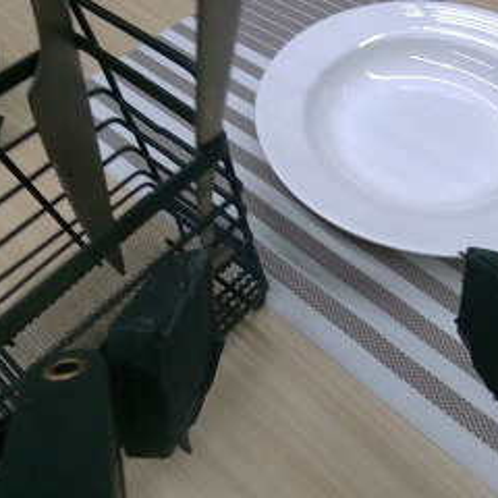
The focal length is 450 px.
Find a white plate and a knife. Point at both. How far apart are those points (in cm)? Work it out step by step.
White plate: at (440, 129), depth ≈ 29.2 cm
Knife: at (59, 98), depth ≈ 15.7 cm
Gap in the image plane ≈ 17.8 cm
Depth gap = 29.2 - 15.7 = 13.5 cm
Total distance = √(gap in the image plane² + depth gap²) = √(17.8² + 13.5²) = 22.3 cm
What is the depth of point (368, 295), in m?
0.24
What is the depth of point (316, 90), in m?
0.29
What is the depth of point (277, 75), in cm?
28.5
